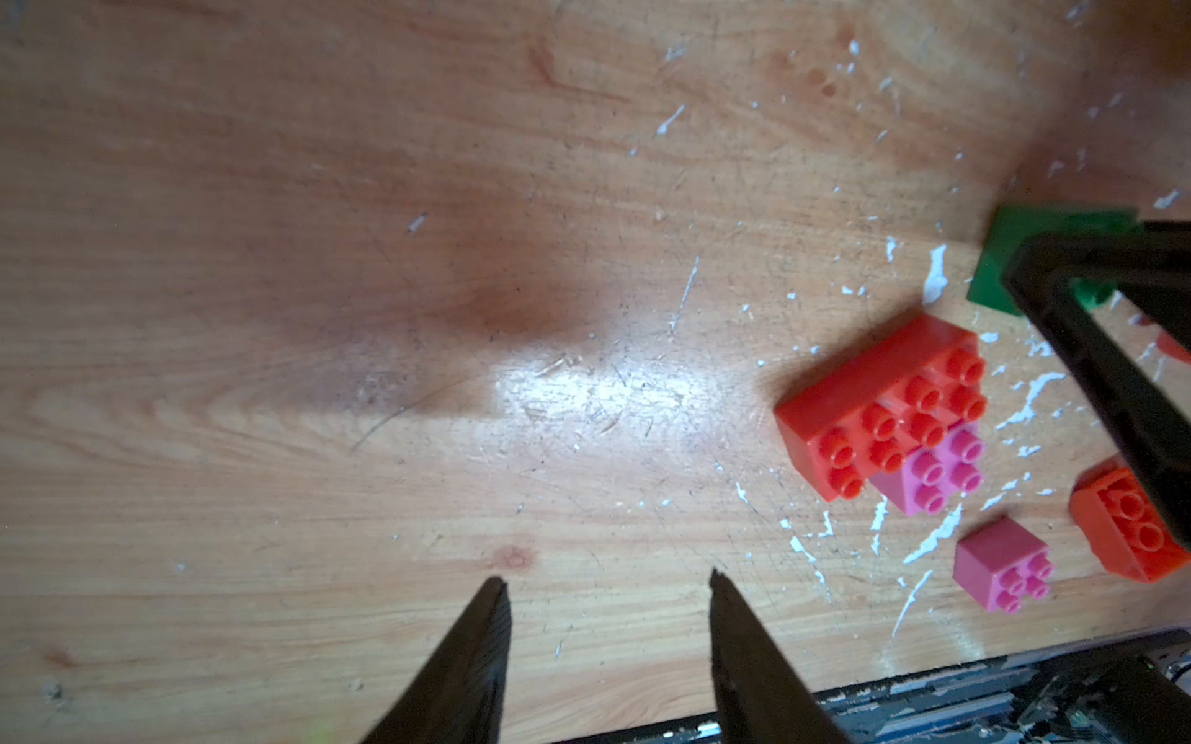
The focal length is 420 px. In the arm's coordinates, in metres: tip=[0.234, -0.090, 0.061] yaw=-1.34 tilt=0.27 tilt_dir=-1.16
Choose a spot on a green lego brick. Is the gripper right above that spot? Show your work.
Green lego brick: pixel (1023, 221)
Going straight down, the gripper lands at: (565, 463)
Error right in the picture ≈ 0.151 m
Error up in the picture ≈ 0.068 m
Picture right, in the arm's axes = (cos(yaw), sin(yaw)) = (cos(-1.34), sin(-1.34)) = (0.229, -0.973)
Picture up, in the arm's axes = (-sin(yaw), cos(yaw)) = (0.973, 0.229)
Move = error right · picture right + error up · picture up = 0.151 · (0.229, -0.973) + 0.068 · (0.973, 0.229) = (0.101, -0.131) m
Goal = tip + move = (0.234, -0.090) + (0.101, -0.131) = (0.335, -0.221) m
Length of the move = √(0.101² + (-0.131)²) = 0.165 m
Lined up (within 0.02 m)? 0.165 ≥ 0.02, so no
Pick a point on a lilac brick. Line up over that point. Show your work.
Lilac brick: pixel (940, 471)
Going straight down, the gripper lands at: (565, 463)
Error right in the picture ≈ 0.132 m
Error up in the picture ≈ -0.010 m
Picture right, in the arm's axes = (cos(yaw), sin(yaw)) = (cos(-1.34), sin(-1.34)) = (0.229, -0.973)
Picture up, in the arm's axes = (-sin(yaw), cos(yaw)) = (0.973, 0.229)
Move = error right · picture right + error up · picture up = 0.132 · (0.229, -0.973) + (-0.010) · (0.973, 0.229) = (0.020, -0.131) m
Goal = tip + move = (0.234, -0.090) + (0.020, -0.131) = (0.254, -0.221) m
Length of the move = √(0.020² + (-0.131)²) = 0.133 m
Already lined up (within 0.02 m)? 0.133 ≥ 0.02, so no
